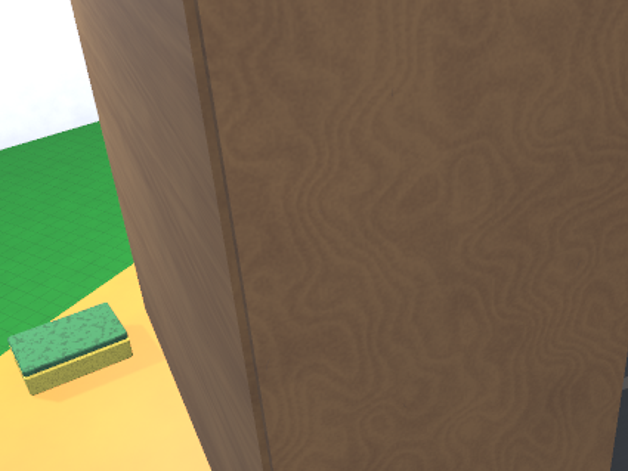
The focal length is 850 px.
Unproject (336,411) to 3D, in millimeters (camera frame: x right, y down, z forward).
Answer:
(10, 79, 379)

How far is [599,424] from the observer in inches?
18.09

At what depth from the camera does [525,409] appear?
429mm

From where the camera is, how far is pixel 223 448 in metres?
0.51

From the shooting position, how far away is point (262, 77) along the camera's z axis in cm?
29.3

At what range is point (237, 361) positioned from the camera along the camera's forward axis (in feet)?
1.22

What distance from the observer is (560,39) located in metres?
0.33

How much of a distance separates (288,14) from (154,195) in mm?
229

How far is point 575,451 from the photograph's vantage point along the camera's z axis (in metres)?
0.46

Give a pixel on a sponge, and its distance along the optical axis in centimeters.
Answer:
[70,347], 72.5 centimeters

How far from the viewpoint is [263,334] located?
344mm

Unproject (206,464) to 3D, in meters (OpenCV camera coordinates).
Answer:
(-0.080, 0.170, 0.633)
